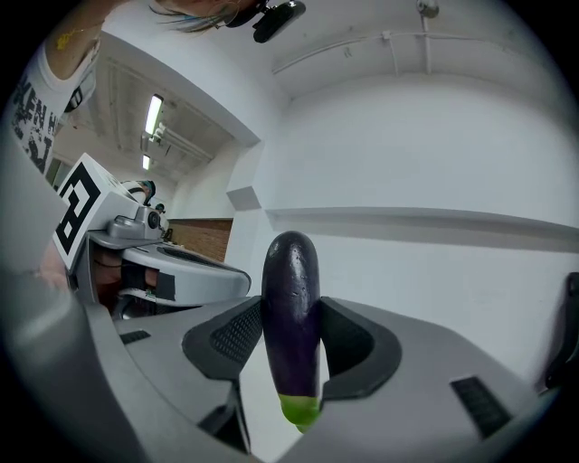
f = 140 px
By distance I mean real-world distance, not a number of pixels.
[request] I want to know how far pixel [305, 242] is from pixel [314, 273]. Roughly is fine.
[reply] Approximately 1 in
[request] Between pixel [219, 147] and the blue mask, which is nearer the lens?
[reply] Not in the image
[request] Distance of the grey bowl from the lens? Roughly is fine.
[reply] Not in view
[request] Say the depth of the dark eggplant. Roughly is fine.
[reply] Approximately 4 in
[request] Pixel [200, 297] or pixel [365, 260]: which one is nearer the camera?
[reply] Pixel [200, 297]
